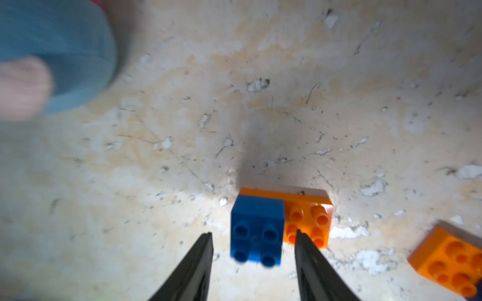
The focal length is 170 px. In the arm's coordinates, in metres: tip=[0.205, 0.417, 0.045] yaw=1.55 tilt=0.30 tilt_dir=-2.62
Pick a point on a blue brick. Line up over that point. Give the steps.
Blue brick: pixel (256, 232)
Going straight down, the gripper lands at: (247, 243)
Error right in the image ≈ 0.005 m
Error up in the image ≈ 0.008 m
Image right, in the arm's axes = (cos(yaw), sin(yaw)) = (cos(1.55), sin(1.55)) = (0.021, 1.000)
Image up, in the arm's axes = (-sin(yaw), cos(yaw)) = (-1.000, 0.021)
Move = error right * image right + error up * image up = 0.005 * (0.021, 1.000) + 0.008 * (-1.000, 0.021) = (-0.008, 0.005) m
Goal = tip + move = (0.205, 0.417) + (-0.008, 0.005) = (0.197, 0.422) m
Distance to move = sqrt((-0.008)^2 + 0.005^2) = 0.009 m
Already lined up (within 0.02 m)? 0.009 < 0.02, so yes
